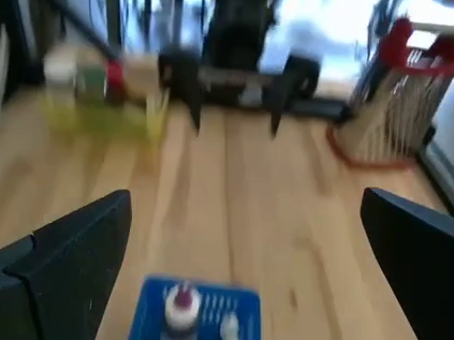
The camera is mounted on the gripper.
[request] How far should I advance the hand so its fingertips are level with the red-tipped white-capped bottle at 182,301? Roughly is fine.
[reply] about 12 centimetres
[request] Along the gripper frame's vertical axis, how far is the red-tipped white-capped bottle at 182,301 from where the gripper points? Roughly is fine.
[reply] down by 15 centimetres
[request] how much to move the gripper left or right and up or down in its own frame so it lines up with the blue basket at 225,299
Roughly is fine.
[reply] left by 1 centimetre, then down by 20 centimetres
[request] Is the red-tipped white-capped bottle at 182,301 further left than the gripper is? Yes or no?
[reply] yes
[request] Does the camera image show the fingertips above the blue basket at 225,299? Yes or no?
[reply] yes
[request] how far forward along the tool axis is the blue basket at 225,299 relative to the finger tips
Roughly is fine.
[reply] about 17 centimetres
